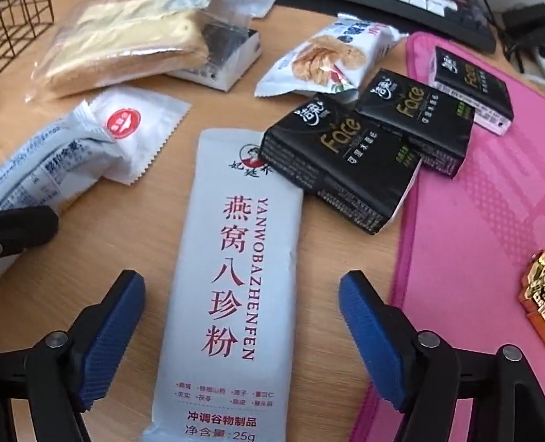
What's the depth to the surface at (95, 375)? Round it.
0.07 metres

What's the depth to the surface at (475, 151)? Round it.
0.16 metres

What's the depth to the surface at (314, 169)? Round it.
0.13 metres

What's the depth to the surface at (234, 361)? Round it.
0.10 metres

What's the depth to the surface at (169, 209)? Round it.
0.14 metres

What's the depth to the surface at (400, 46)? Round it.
0.21 metres

